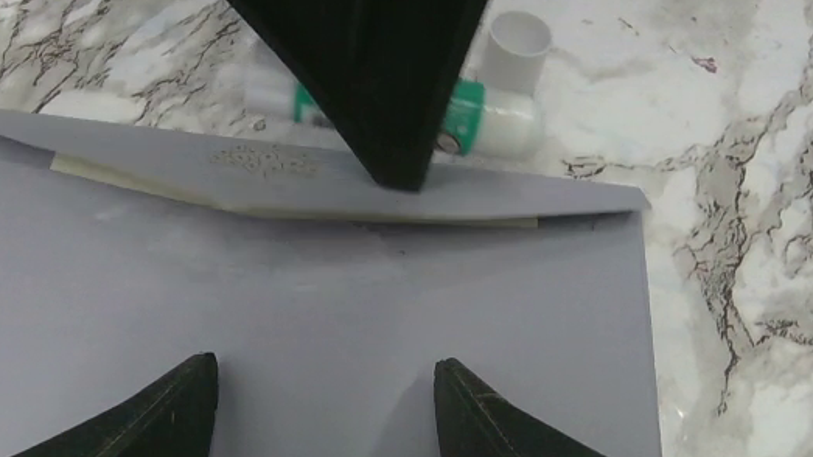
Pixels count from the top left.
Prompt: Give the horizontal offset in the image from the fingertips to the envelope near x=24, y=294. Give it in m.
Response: left 0.082

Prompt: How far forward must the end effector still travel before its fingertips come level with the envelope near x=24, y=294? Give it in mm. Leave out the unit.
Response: 23

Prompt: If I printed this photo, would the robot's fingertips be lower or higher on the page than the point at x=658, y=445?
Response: higher

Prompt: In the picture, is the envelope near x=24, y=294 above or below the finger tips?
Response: above

